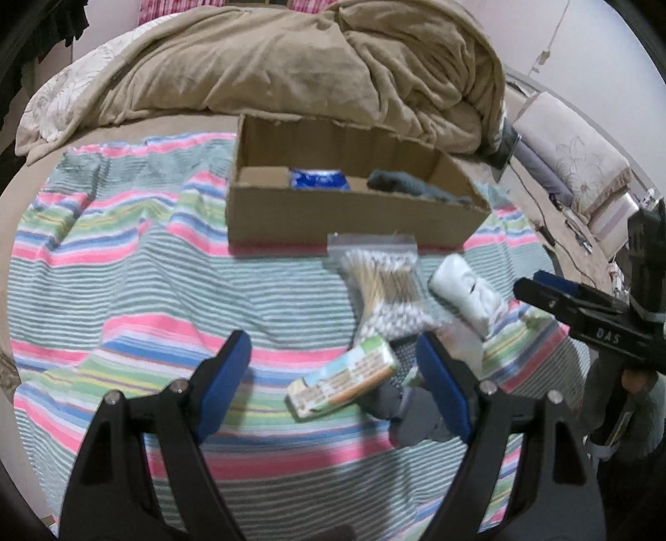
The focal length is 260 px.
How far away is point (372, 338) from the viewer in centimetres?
13.4

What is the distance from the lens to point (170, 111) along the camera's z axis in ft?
1.159

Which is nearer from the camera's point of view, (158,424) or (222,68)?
(158,424)

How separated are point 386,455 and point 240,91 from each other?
0.540m

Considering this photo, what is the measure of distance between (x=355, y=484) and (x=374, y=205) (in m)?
0.201

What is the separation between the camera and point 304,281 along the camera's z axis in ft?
0.652

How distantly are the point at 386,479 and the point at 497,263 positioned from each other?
0.910ft

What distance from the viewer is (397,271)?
0.189 meters

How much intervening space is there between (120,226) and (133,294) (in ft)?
0.399

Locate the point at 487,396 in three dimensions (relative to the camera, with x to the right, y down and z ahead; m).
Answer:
(0.052, 0.042, 0.065)

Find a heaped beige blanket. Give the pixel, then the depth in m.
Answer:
(291, 67), 0.350 m

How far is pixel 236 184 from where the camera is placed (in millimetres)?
149

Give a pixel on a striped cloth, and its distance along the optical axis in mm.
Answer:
[125,291], 123 mm

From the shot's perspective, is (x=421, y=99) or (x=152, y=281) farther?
(x=421, y=99)

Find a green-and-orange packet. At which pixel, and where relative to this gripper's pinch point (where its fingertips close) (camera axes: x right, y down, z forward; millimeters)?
[346, 381], offset (8, 26, -1)

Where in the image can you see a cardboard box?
(341, 217)

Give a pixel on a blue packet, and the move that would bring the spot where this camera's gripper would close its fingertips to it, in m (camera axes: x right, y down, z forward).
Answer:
(319, 180), offset (-0.012, -0.125, 0.118)

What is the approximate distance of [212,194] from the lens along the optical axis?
0.226m

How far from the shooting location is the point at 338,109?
421 millimetres

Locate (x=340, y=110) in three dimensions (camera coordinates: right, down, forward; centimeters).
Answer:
(1.8, -30.6, 42.4)

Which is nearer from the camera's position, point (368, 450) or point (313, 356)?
point (368, 450)

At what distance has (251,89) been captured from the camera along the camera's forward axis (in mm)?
358
